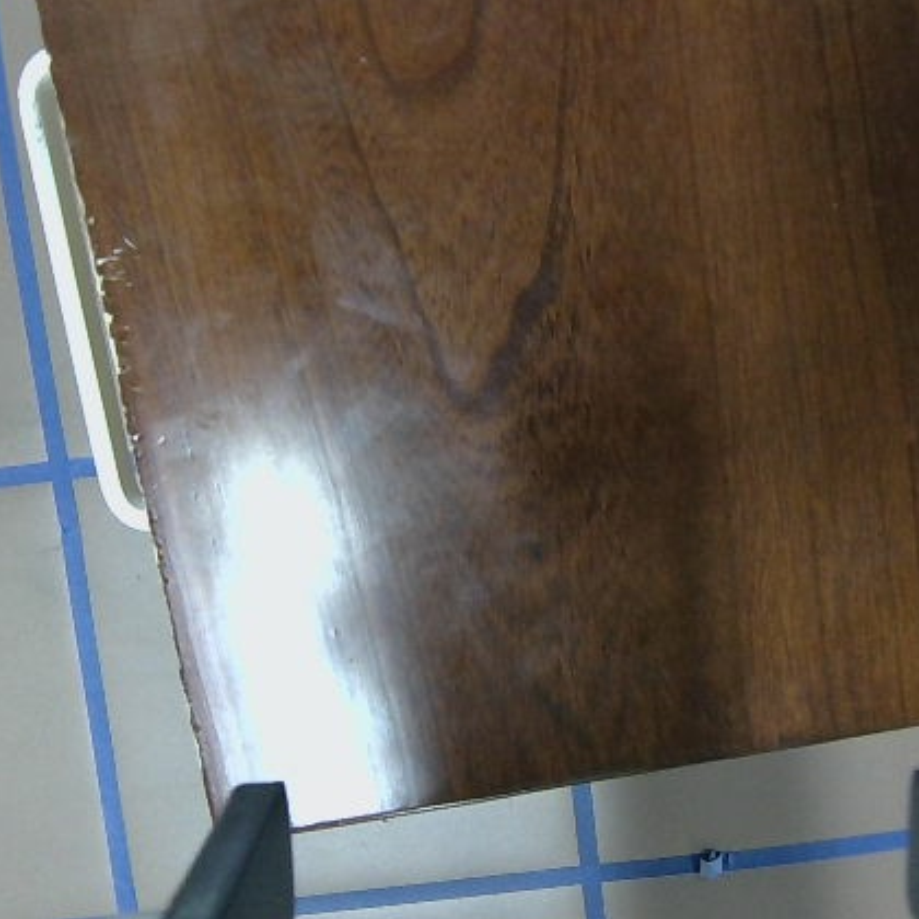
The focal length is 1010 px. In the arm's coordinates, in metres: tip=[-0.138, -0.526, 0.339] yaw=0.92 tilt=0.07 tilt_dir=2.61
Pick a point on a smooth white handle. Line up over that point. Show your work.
Smooth white handle: at (110, 443)
Spot straight below the gripper: (564, 611)
Offset right in the picture ≈ -0.168 m
Offset up in the picture ≈ 0.048 m
Picture right, in the arm's axes = (cos(yaw), sin(yaw)) = (cos(0.92), sin(0.92)) = (0.606, 0.796)
Picture up, in the arm's axes = (-sin(yaw), cos(yaw)) = (-0.796, 0.606)
Move = offset right × picture right + offset up × picture up = -0.168 × (0.606, 0.796) + 0.048 × (-0.796, 0.606) = (-0.140, -0.105) m
Target = tip + move = (-0.138, -0.526) + (-0.140, -0.105) = (-0.278, -0.631) m
Distance to move = √((-0.140)² + (-0.105)²) = 0.175 m
Lined up before moving (within 0.02 m)? 0.175 ≥ 0.02, so no
